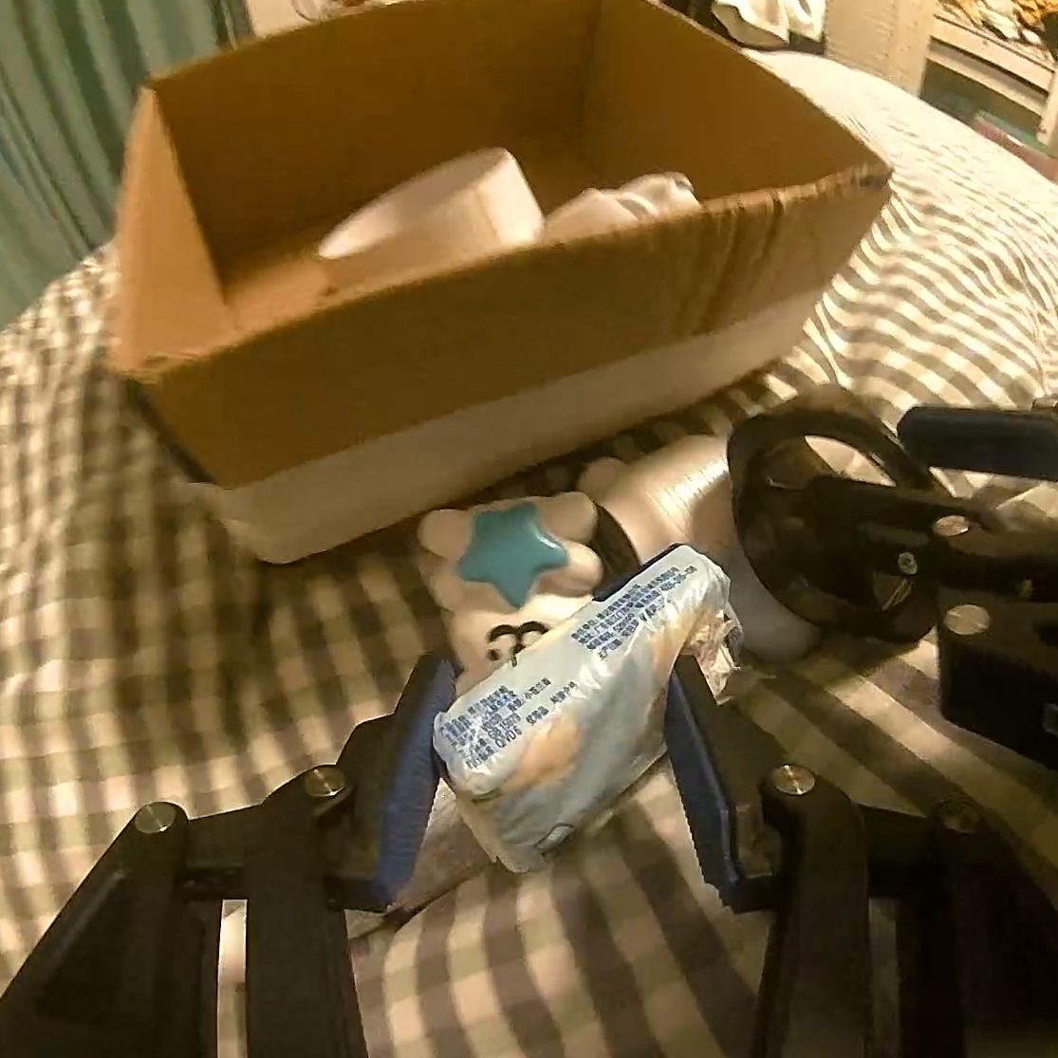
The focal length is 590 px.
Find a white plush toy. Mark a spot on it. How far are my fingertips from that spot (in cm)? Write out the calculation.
Where the fingertips would meet: at (553, 676), depth ~ 13.1 cm
White plush toy: at (510, 565), depth ~ 15.8 cm
Forward = object depth - fingertip depth = 15.8 - 13.1 = 2.7 cm
Right of the fingertips ~ -1.1 cm
Down from the fingertips ~ -2.4 cm
Total distance = sqrt(forward**2 + right**2 + down**2) = sqrt(2.7**2 + (-1.1)**2 + (-2.4)**2) = 3.8 cm
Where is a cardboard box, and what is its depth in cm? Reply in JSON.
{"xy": [326, 411], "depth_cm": 11.3}
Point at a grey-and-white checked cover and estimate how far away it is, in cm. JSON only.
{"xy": [115, 697], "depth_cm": 13.5}
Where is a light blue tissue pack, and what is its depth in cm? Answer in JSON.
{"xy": [542, 745], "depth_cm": 10.2}
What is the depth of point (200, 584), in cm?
16.6
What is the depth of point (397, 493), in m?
0.156
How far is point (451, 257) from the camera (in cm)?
17.5
